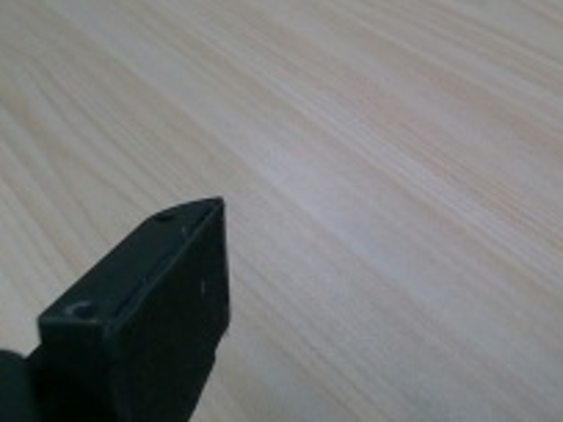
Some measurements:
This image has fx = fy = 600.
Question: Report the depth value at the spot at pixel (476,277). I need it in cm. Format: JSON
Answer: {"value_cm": 15.3}

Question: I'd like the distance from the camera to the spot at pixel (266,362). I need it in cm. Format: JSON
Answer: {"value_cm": 14.4}

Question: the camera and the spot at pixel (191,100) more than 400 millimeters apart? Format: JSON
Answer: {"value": false}

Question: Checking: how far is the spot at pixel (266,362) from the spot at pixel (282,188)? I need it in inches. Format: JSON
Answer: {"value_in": 2.1}

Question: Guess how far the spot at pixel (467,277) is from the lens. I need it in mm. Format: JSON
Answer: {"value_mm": 153}

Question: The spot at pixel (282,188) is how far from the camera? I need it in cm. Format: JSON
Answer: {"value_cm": 17.8}

